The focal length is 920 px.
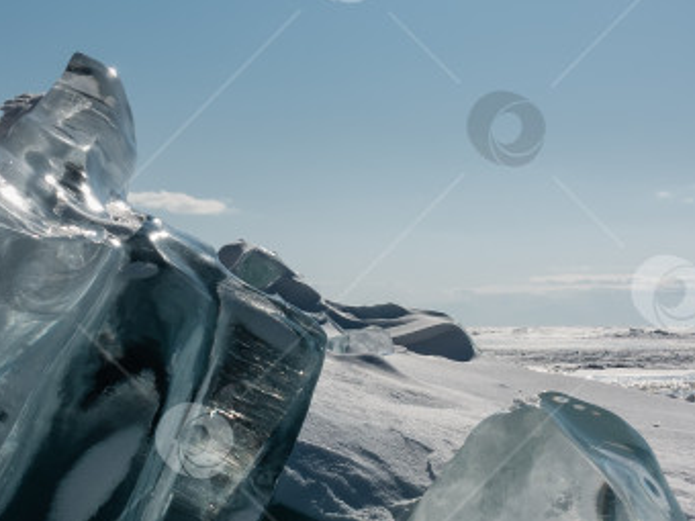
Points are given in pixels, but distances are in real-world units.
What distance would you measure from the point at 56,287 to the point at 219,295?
11.8 inches

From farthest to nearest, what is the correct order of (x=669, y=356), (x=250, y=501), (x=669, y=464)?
1. (x=669, y=356)
2. (x=669, y=464)
3. (x=250, y=501)

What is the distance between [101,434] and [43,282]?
292 millimetres

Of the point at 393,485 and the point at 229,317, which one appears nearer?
the point at 229,317

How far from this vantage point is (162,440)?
1.64 metres

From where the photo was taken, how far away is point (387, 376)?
4.81 m

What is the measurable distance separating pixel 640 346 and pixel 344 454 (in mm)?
27928

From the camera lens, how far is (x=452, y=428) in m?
3.32

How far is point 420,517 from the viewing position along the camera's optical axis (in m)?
1.67

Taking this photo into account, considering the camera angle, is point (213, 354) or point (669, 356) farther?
point (669, 356)

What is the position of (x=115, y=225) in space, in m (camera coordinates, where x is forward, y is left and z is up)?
(1.92, 0.49, 0.07)

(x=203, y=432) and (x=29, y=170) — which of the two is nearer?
(x=203, y=432)

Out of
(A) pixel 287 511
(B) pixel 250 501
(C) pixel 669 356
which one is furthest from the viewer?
(C) pixel 669 356

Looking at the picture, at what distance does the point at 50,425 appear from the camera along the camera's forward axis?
1.56m

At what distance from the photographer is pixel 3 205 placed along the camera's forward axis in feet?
5.77

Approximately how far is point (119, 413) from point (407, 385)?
125 inches

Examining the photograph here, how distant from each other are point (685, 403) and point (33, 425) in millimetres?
6185

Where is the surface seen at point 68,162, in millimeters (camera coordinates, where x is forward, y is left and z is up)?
(2231, 683, 237)

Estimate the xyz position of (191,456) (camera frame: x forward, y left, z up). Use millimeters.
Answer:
(1700, 296, -372)

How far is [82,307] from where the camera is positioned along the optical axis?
1.64 meters

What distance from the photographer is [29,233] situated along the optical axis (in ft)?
5.31

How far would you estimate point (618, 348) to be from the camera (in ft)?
88.9

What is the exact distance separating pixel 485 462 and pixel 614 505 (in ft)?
0.79
